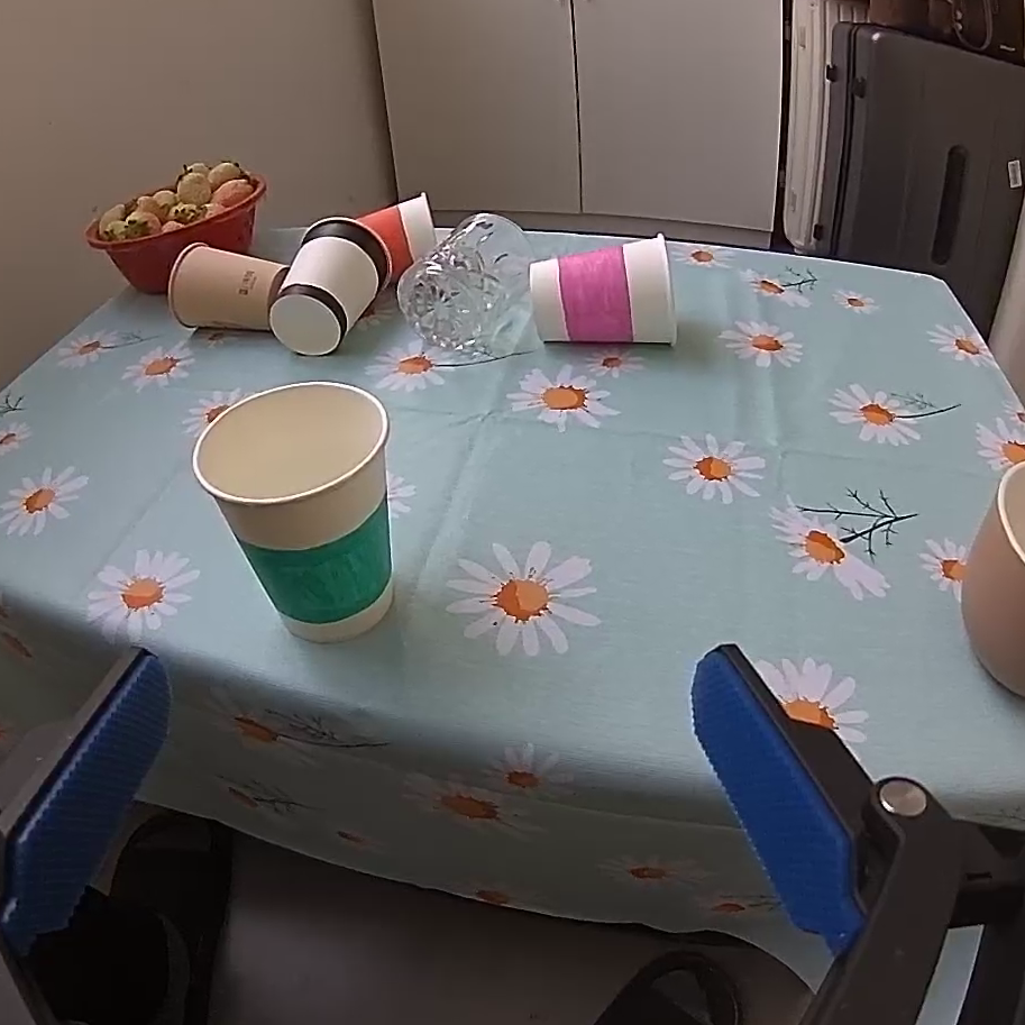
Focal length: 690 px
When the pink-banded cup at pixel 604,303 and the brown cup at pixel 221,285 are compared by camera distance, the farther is the brown cup.
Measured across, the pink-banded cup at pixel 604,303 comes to 2.5 inches.
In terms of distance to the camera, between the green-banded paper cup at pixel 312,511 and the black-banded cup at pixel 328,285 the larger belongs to the black-banded cup.
